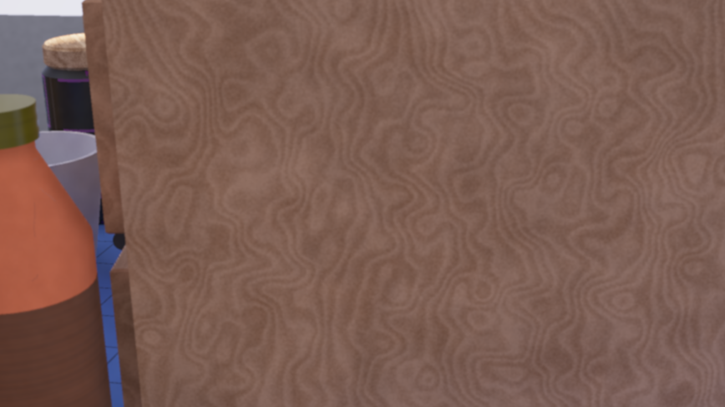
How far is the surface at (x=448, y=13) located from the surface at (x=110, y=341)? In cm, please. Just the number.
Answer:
30.8
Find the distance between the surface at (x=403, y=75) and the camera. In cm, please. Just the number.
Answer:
37.9
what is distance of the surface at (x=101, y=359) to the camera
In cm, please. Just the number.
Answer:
42.0
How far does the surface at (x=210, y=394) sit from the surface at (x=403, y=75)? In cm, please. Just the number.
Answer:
14.4
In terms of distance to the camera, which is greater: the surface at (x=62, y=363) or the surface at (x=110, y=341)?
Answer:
surface at (x=110, y=341)
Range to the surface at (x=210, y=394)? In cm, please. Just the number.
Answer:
42.0
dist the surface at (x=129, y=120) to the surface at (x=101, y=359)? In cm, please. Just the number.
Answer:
9.7
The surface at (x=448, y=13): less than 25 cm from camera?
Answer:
no
